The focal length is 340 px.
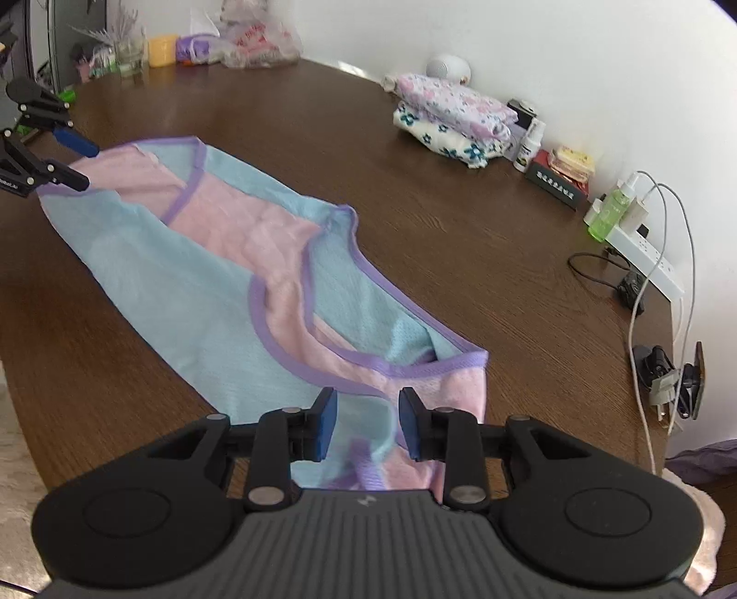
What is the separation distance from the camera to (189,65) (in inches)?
23.45

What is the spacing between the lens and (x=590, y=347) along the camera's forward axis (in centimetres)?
29.6

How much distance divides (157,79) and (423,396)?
2.704ft

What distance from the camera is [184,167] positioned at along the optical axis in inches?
12.91

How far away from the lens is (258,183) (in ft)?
1.07

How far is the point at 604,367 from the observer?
0.933 feet

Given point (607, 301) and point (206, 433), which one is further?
point (607, 301)

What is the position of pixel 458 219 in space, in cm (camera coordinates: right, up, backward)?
(10.0, 10.4, -36.7)

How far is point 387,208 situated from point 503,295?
0.15 metres

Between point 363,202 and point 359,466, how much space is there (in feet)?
0.85

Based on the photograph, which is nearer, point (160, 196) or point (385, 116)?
point (160, 196)

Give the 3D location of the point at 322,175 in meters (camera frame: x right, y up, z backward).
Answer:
(-0.053, 0.155, -0.366)

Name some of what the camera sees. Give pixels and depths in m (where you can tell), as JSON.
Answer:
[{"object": "phone clip", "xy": [687, 383]}, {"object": "green bottle", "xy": [611, 214], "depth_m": 0.398}]

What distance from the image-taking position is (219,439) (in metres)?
0.07

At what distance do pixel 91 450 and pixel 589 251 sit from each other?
574mm

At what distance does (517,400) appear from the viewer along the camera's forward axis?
0.24 m

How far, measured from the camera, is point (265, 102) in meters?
0.48

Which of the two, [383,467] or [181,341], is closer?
[383,467]
